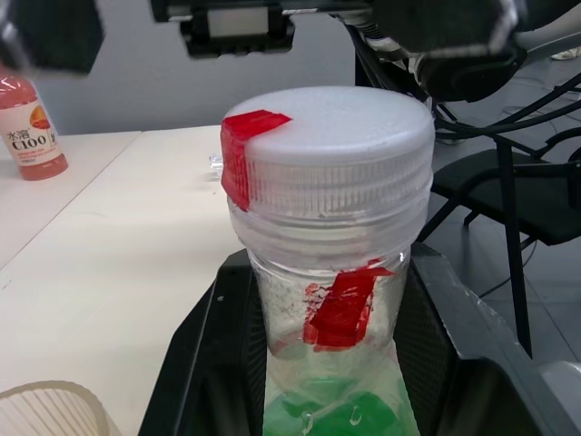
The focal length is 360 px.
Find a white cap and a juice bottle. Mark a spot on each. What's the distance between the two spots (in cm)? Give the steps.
White cap: pixel (349, 161), depth ≈ 5.3 cm
Juice bottle: pixel (29, 136), depth ≈ 48.5 cm
Gap across the image ≈ 37.9 cm
Depth gap = 48.5 - 5.3 = 43.2 cm
Straight-line distance = √(gap across the image² + depth gap²) = √(37.9² + 43.2²) = 57.5 cm
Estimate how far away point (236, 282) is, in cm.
6.9
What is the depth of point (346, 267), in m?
0.061
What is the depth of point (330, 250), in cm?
5.9
